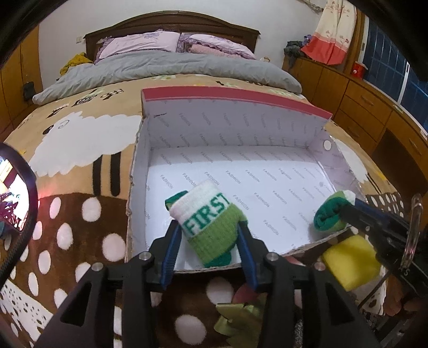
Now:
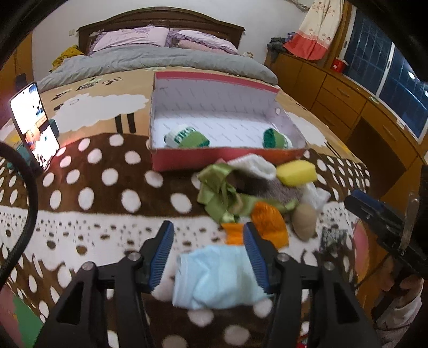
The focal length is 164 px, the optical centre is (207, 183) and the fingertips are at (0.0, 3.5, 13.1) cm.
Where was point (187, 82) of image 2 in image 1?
[198, 104]
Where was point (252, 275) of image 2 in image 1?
out of view
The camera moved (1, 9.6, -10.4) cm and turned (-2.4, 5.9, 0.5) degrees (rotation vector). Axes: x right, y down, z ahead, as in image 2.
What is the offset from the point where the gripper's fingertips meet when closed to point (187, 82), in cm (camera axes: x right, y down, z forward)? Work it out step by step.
In image 1: (198, 104)
Lens distortion: too large to triangulate
Depth by eye: about 27.0 cm
Right of the camera: about -3.7 cm
Down from the camera: about -19.2 cm
From the fingertips = (right, down, depth) - fingertips = (-3.7, -19.2, 27.0) - (0.0, 3.5, 13.1) = (-3.7, -22.7, 13.9) cm
Would the fingertips close on that exact spot? no
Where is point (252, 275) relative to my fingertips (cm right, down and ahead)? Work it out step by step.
In image 1: out of view, so can't triangulate
Depth by eye: about 13.3 cm
Right of the camera: about 4.3 cm
Down from the camera: about 8.7 cm
From the fingertips = (right, down, depth) - fingertips = (4.3, 8.7, 13.3) - (0.0, 3.5, 13.1) = (4.3, 5.2, 0.2) cm
Would the fingertips close on that exact spot? no
